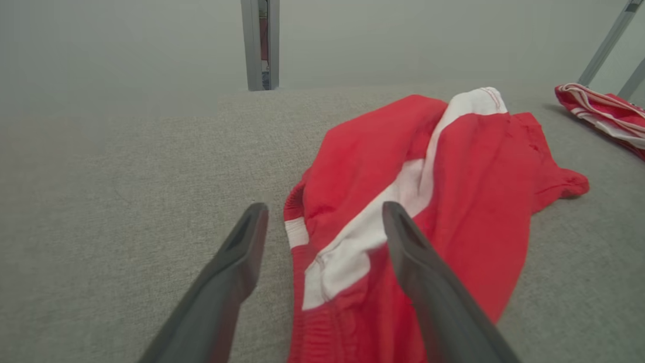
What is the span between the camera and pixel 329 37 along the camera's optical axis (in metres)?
0.609

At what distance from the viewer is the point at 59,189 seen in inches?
7.60

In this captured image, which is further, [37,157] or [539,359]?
[37,157]

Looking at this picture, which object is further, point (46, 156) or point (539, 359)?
point (46, 156)

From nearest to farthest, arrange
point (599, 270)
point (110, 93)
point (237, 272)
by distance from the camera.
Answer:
1. point (237, 272)
2. point (599, 270)
3. point (110, 93)

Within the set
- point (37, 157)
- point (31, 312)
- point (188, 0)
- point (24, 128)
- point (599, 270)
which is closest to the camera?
point (31, 312)

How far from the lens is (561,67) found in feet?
2.773

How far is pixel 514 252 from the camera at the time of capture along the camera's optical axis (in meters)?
0.154

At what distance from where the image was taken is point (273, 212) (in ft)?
0.624

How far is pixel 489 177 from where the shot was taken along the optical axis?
192 millimetres

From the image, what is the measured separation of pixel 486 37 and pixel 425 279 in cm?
84.1

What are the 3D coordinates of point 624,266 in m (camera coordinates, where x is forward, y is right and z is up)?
(0.188, 0.215, -0.060)

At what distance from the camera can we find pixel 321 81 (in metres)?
0.667

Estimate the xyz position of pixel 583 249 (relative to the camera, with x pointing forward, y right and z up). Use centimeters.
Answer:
(19.4, 18.7, -4.9)

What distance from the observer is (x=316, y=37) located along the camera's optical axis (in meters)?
0.604

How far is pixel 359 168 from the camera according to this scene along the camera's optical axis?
15.1cm

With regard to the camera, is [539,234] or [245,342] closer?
[245,342]

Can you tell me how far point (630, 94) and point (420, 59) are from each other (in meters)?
0.668

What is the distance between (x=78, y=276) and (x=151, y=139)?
0.436 ft

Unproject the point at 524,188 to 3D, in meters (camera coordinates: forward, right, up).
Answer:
(0.185, 0.134, -0.005)

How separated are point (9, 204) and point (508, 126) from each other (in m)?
0.377

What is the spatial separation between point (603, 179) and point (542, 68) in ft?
2.500

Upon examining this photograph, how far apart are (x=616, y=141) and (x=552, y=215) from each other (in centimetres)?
21.4
